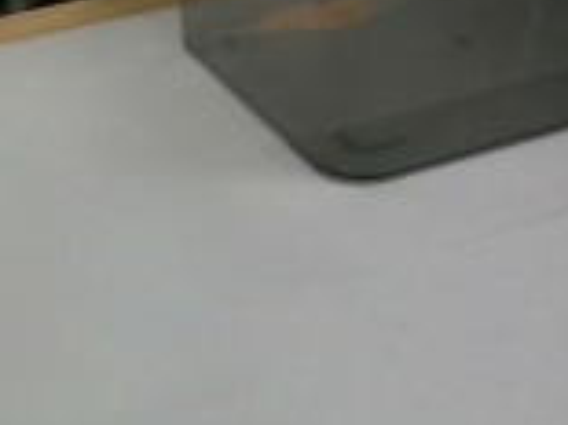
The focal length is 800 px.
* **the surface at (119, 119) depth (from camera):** 13.3in
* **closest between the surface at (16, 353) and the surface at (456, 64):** The surface at (16, 353)
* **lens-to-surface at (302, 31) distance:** 11.1in
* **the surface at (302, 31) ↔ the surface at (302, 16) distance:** 0.2in
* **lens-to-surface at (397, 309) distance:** 9.5in
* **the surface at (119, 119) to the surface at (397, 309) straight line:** 6.1in
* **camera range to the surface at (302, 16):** 11.0in
